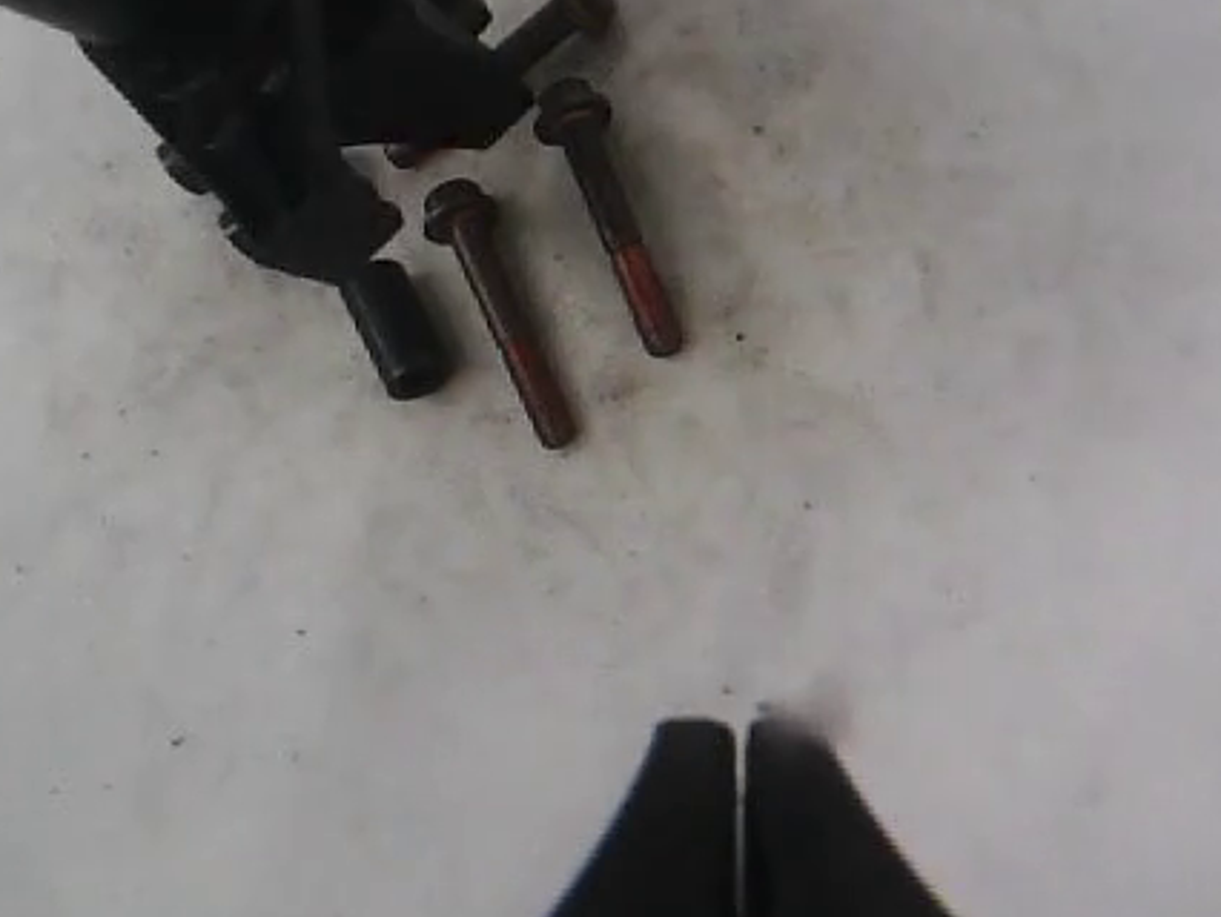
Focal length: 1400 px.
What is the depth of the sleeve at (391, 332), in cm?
35.5
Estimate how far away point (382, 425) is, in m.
0.37
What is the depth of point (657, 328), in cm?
33.9
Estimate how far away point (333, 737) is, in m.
0.36
